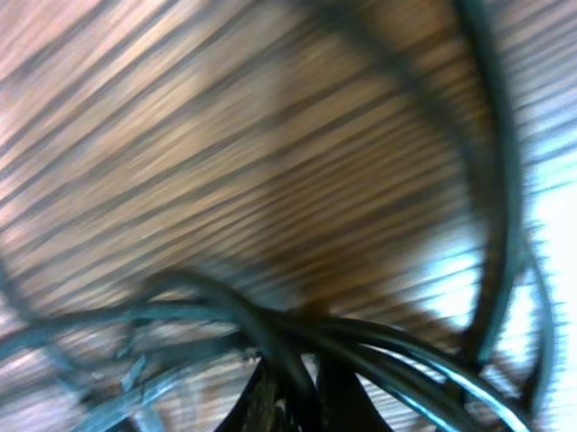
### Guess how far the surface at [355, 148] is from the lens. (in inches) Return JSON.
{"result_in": 2.8}

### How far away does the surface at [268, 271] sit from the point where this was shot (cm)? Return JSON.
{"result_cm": 8.9}

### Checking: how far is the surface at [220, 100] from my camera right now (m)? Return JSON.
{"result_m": 0.073}

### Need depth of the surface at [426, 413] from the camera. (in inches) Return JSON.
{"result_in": 3.6}

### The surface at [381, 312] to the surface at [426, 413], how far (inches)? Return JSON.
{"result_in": 1.1}

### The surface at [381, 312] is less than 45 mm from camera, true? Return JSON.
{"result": false}

